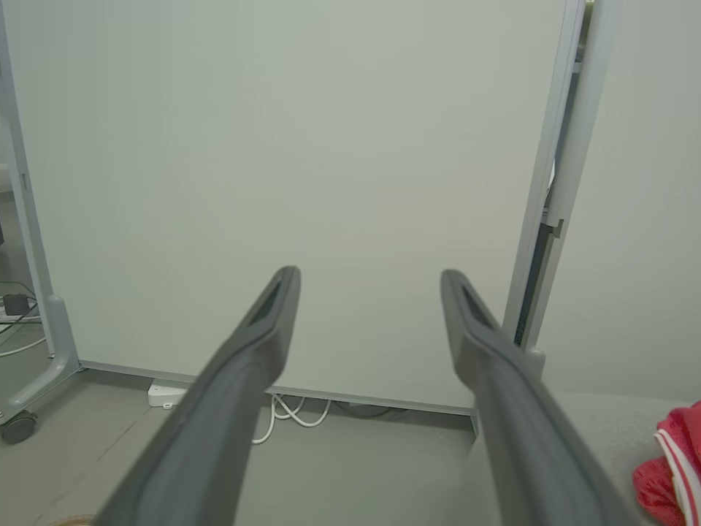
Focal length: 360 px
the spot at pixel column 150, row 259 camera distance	75 cm
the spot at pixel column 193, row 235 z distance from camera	72 cm
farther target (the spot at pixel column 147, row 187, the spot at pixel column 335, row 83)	the spot at pixel column 147, row 187
